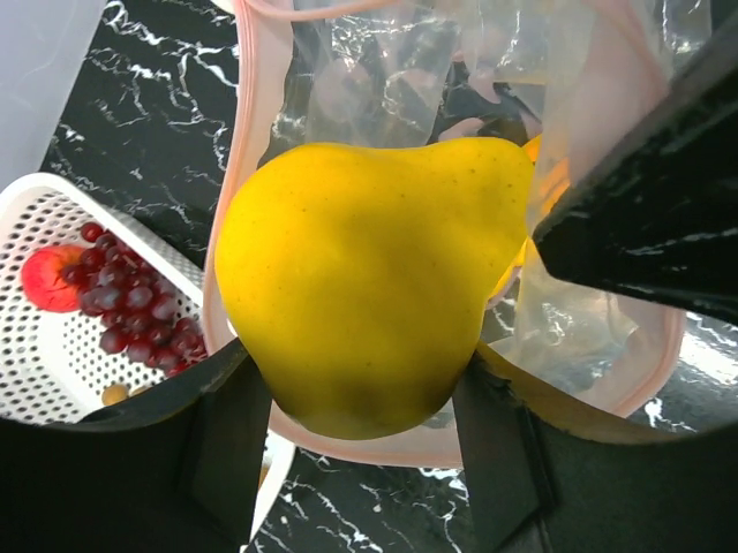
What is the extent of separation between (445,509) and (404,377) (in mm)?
299

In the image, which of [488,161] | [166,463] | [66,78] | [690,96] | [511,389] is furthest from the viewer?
[66,78]

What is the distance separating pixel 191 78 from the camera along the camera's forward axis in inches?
16.91

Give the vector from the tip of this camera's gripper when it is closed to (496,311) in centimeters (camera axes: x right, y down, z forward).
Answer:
(9.5, 0.4, 18.4)

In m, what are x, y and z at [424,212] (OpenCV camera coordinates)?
(0.012, -0.015, 0.101)

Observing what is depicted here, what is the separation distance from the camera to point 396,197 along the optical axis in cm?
9.9

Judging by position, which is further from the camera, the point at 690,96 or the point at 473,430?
the point at 473,430

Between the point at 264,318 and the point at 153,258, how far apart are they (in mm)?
275

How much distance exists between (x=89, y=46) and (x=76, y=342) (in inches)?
12.47

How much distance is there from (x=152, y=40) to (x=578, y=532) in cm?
53.3

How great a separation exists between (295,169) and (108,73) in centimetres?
48.7

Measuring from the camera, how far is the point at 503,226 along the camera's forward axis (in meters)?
0.117

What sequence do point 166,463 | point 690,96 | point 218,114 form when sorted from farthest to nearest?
point 218,114 → point 166,463 → point 690,96

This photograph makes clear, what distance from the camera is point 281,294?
3.71 inches

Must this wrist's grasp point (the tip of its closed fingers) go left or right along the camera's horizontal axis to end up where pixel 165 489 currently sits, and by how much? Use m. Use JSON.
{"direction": "left", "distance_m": 0.029}

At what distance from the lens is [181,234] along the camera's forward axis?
43.3 centimetres

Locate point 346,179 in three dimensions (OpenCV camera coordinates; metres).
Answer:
(-0.005, -0.022, 0.098)

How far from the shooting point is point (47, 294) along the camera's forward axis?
0.406 m

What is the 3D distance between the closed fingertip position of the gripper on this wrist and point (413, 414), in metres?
0.047

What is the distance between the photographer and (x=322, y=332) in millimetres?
94

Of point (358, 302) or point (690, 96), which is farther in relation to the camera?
point (358, 302)

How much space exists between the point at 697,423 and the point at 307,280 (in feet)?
1.044

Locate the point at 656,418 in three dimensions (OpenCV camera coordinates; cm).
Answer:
(19.3, 9.3, 30.1)

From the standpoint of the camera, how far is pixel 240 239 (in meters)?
0.098

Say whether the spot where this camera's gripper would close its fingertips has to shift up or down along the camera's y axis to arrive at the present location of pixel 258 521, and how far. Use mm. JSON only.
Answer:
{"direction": "down", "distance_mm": 143}

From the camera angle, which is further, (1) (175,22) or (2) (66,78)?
(2) (66,78)

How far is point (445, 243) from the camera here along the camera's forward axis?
0.103 meters
